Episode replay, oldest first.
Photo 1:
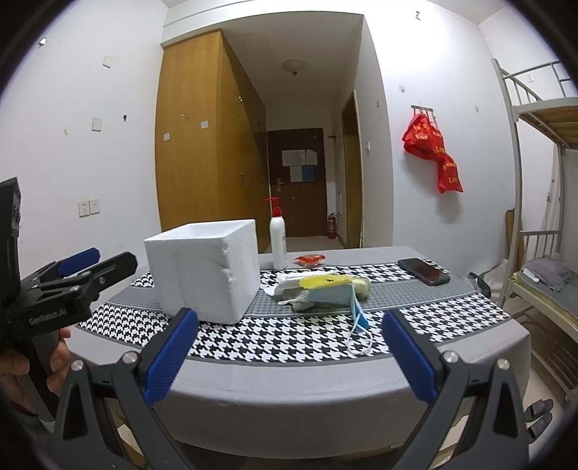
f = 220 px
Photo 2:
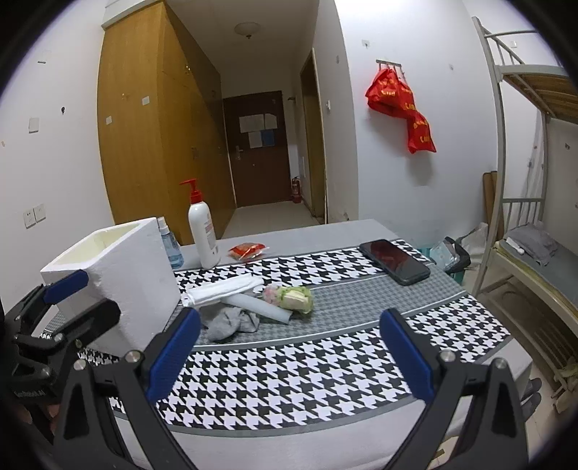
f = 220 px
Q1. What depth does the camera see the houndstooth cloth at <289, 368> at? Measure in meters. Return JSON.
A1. {"value_m": 0.24}

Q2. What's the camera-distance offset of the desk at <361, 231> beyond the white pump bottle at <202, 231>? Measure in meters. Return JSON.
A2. {"value_m": 0.14}

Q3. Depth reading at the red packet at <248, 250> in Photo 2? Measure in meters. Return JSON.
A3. {"value_m": 0.49}

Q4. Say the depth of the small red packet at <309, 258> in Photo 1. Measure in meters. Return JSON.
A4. {"value_m": 0.63}

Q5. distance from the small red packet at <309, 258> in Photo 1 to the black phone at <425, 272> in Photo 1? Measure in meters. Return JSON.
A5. {"value_m": 0.32}

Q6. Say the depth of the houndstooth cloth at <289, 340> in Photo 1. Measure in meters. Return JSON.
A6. {"value_m": 0.33}

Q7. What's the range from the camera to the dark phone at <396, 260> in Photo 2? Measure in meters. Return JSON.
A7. {"value_m": 0.40}

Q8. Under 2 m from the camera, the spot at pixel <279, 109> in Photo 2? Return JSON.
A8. {"value": false}

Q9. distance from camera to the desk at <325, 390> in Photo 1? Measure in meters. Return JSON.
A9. {"value_m": 0.22}

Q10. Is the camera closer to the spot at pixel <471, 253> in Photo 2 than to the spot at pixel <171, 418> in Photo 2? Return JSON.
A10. {"value": false}

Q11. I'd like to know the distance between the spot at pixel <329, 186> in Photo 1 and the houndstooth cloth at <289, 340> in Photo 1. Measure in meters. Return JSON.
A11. {"value_m": 3.92}

